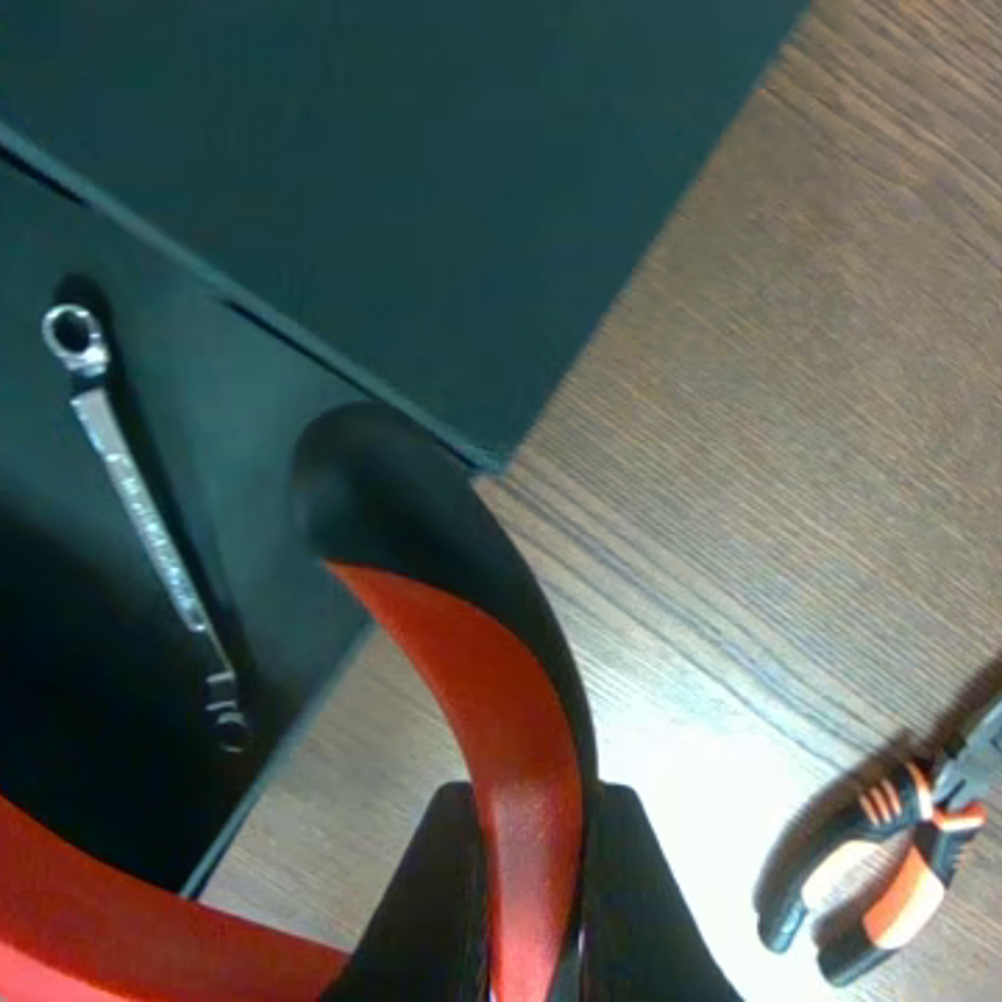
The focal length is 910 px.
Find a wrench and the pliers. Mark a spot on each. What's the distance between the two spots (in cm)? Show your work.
Wrench: pixel (70, 321), depth ≈ 29.8 cm
Pliers: pixel (928, 797), depth ≈ 31.9 cm
Offset across the image ≈ 33.7 cm
Depth offset = 31.9 - 29.8 = 2.1 cm
Total distance = √(offset across the image² + depth offset²) = √(33.7² + 2.1²) = 33.8 cm
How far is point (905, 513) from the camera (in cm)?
30.8
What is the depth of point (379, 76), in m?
0.230
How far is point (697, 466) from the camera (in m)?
0.307
